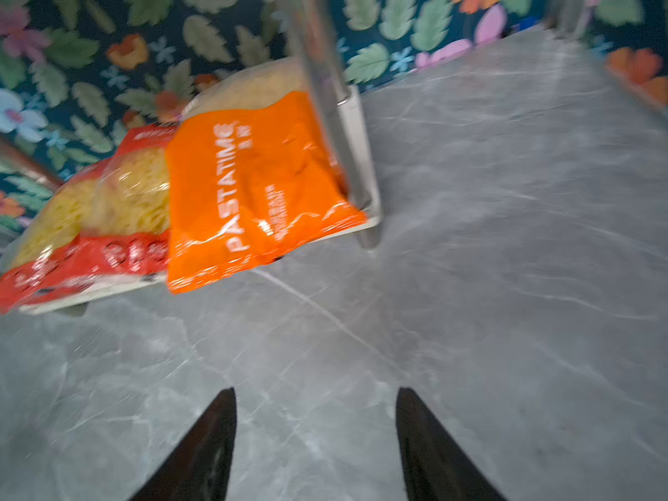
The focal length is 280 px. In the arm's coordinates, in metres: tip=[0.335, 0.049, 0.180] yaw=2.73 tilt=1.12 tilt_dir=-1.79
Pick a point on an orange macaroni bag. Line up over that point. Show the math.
Orange macaroni bag: pixel (257, 199)
Spot straight below the gripper: (392, 430)
Error right in the picture: about -0.069 m
Error up in the picture: about 0.155 m
Picture right, in the arm's axes = (cos(yaw), sin(yaw)) = (cos(2.73), sin(2.73)) = (-0.916, 0.400)
Picture up, in the arm's axes = (-sin(yaw), cos(yaw)) = (-0.400, -0.916)
Move = error right * picture right + error up * picture up = -0.069 * (-0.916, 0.400) + 0.155 * (-0.400, -0.916) = (0.001, -0.170) m
Goal = tip + move = (0.335, 0.049) + (0.001, -0.170) = (0.336, -0.121) m
Length of the move = sqrt(0.001^2 + (-0.170)^2) = 0.170 m
Already lined up (within 0.02 m)? 0.170 >= 0.02, so no
